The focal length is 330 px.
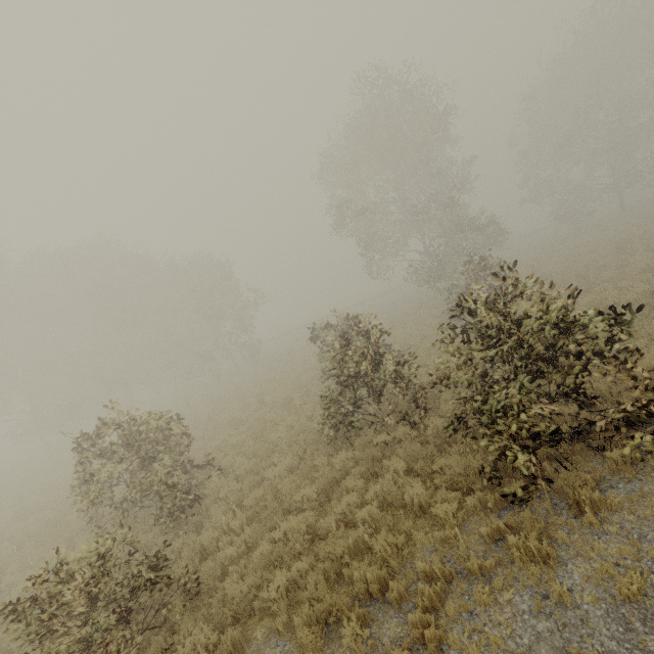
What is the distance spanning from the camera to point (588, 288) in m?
14.6

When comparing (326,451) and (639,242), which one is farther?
(639,242)

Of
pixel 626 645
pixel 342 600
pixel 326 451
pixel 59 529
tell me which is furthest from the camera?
pixel 59 529

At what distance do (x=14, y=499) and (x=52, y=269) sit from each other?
19001 mm

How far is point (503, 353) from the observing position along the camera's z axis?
5223mm

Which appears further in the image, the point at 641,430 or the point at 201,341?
the point at 201,341

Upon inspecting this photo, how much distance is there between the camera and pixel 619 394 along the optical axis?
21.9 ft

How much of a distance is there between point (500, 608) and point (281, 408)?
41.2ft

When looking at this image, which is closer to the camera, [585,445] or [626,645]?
[626,645]

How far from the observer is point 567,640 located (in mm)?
3646

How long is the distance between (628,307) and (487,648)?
17.5 feet

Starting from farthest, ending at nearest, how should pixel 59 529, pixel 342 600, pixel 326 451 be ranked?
1. pixel 59 529
2. pixel 326 451
3. pixel 342 600

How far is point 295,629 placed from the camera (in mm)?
5027

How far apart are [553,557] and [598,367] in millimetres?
3349

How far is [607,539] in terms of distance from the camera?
177 inches

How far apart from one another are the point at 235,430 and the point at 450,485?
11.1 meters

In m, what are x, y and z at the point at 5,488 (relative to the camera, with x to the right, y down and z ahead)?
(-21.24, 10.70, 21.61)

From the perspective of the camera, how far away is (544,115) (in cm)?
3350

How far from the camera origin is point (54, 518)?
486 inches

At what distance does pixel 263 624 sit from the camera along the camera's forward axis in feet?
17.8

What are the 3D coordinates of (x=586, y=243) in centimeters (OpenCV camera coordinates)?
(1922, -618, 2427)
